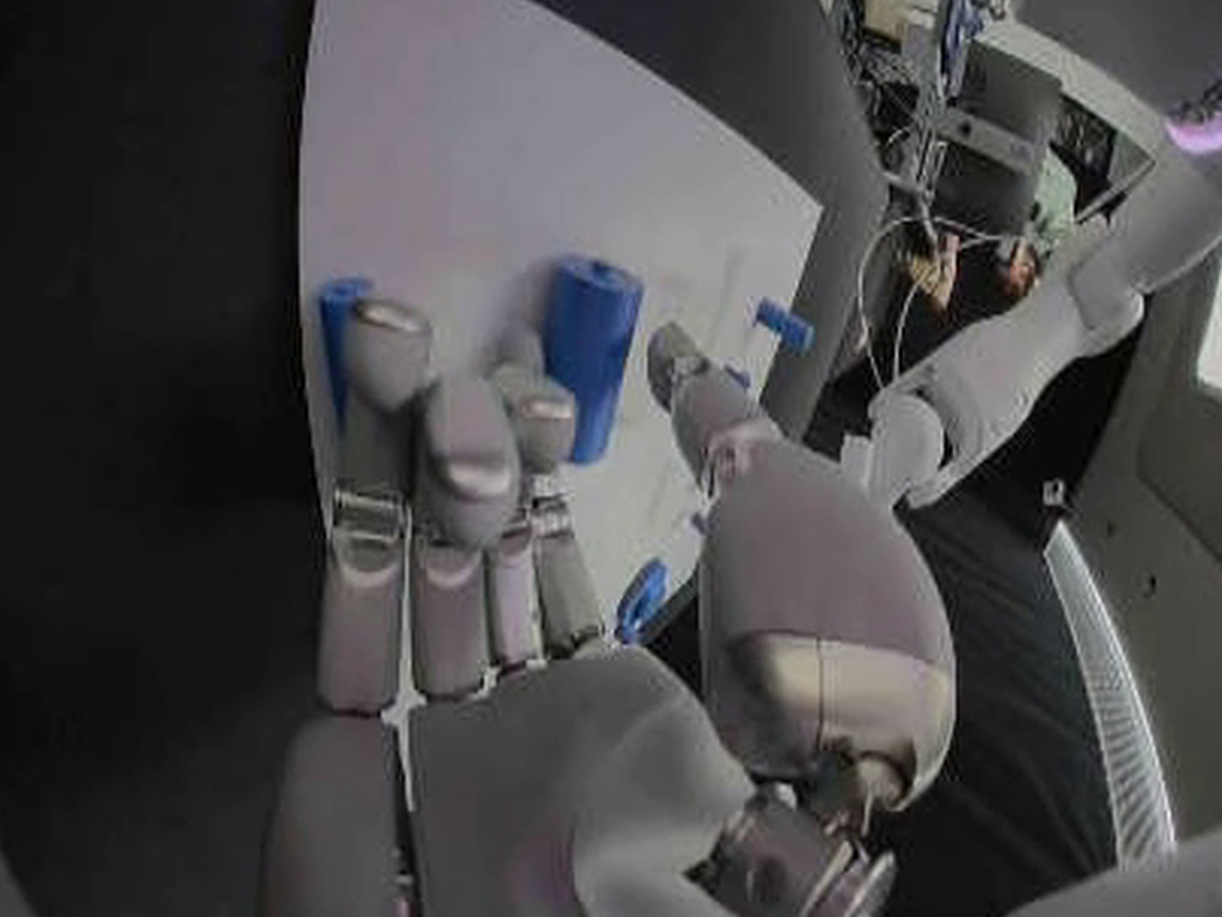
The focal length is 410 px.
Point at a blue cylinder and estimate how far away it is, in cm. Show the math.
Pixel: (591, 325)
Edge pixels: (545, 351), (625, 370)
Apparent size = √((625 - 545)² + (370 - 351)²) = 82 px
Physical size ≈ 2.9 cm
Distance = focal length × physical size / apparent size = 410 × 2.9 / 82 = 14.5 cm
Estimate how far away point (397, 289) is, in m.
0.11
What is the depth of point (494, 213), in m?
0.12
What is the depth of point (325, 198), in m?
0.08
